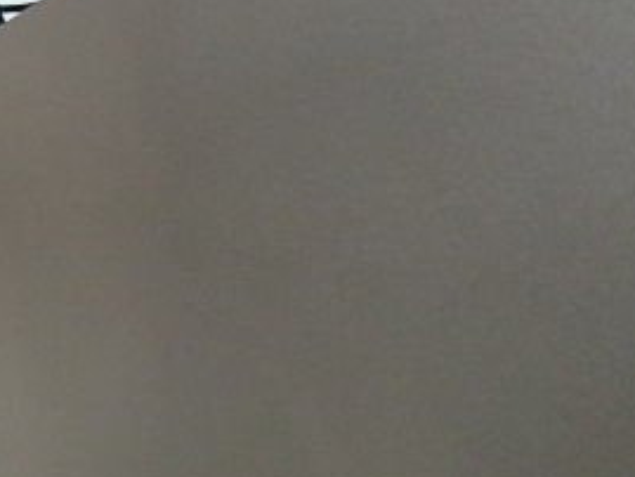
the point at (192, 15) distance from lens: 34.8 centimetres.
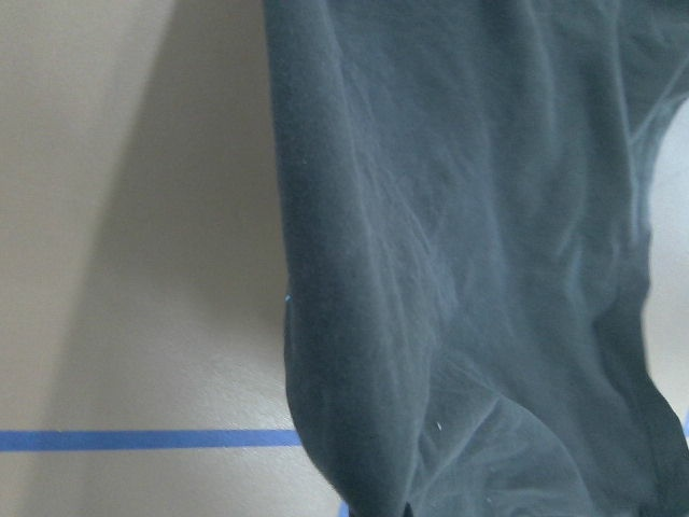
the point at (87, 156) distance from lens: 21.2 centimetres.
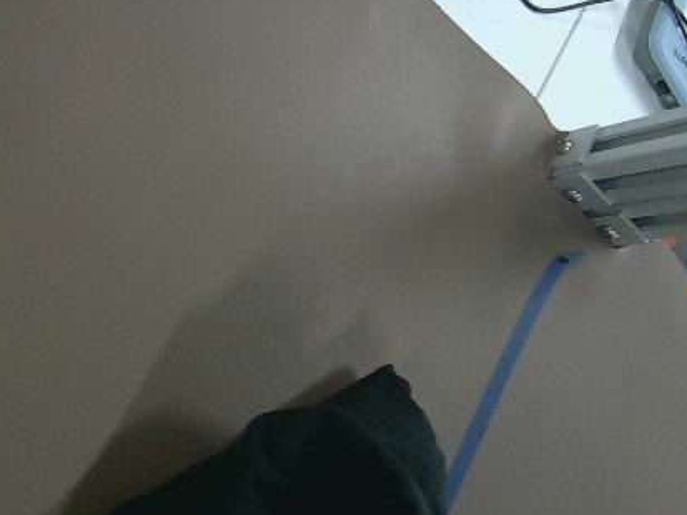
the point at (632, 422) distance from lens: 43.3 centimetres.
